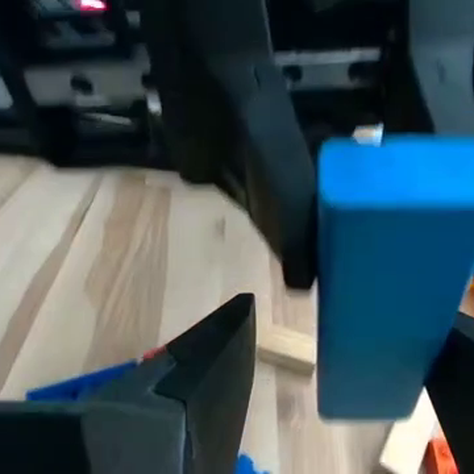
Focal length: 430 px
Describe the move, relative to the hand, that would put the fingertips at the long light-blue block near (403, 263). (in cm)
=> 0.6 right, 2.8 up, 3.4 back
